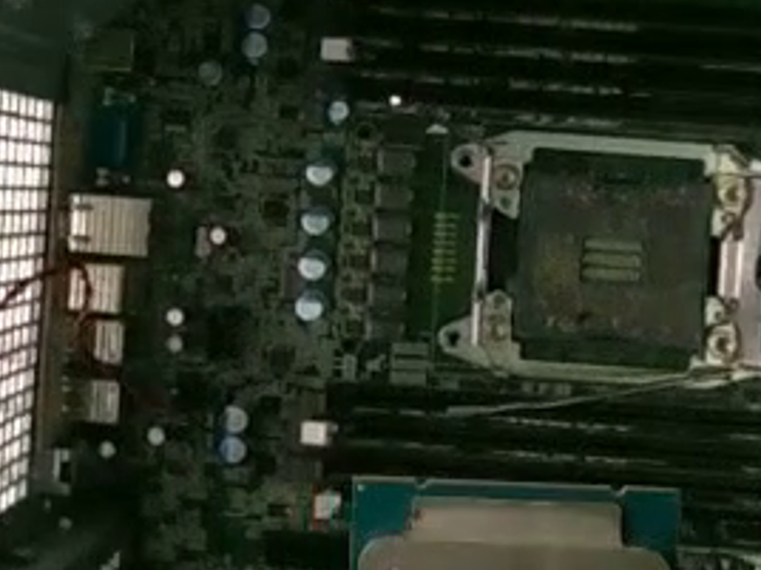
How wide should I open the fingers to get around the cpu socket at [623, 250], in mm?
About 86mm.
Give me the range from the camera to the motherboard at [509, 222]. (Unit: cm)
About 35.0cm.
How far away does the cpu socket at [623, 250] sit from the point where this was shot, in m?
About 0.349m.
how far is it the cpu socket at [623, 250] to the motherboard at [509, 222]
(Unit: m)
About 0.036m.
